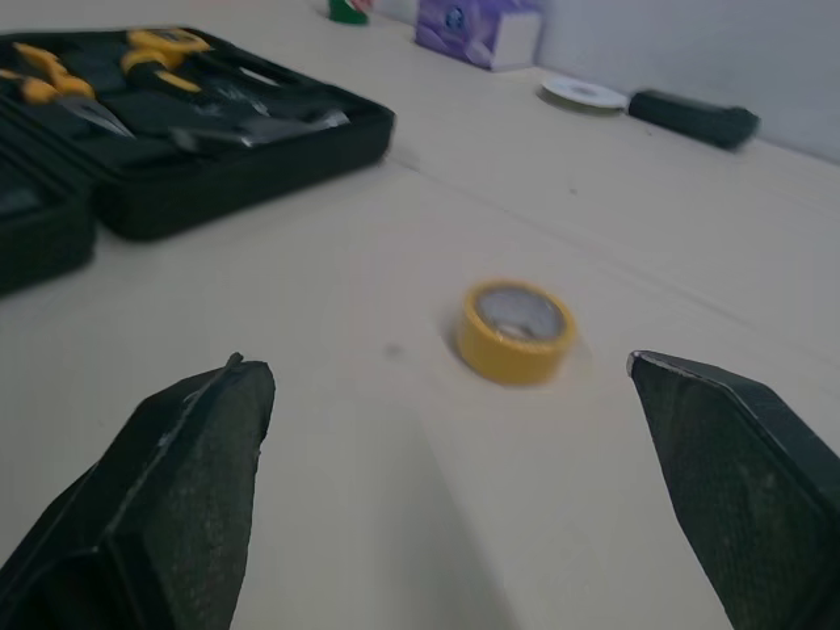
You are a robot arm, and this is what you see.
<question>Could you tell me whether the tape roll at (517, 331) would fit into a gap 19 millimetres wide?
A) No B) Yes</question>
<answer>A) No</answer>
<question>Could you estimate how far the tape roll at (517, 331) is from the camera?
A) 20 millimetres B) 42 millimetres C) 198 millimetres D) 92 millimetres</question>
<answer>C) 198 millimetres</answer>
